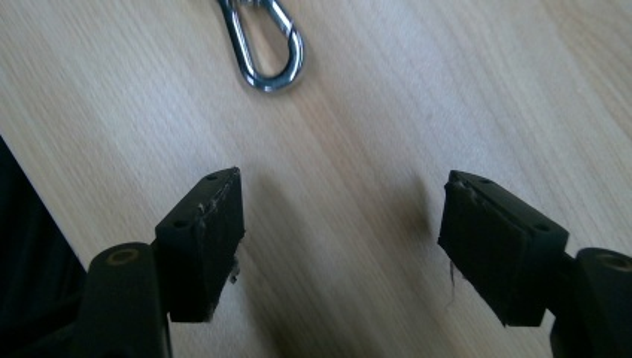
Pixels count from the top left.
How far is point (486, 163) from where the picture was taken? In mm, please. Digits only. 114
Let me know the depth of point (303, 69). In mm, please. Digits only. 113
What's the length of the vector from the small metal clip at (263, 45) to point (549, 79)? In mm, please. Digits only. 102
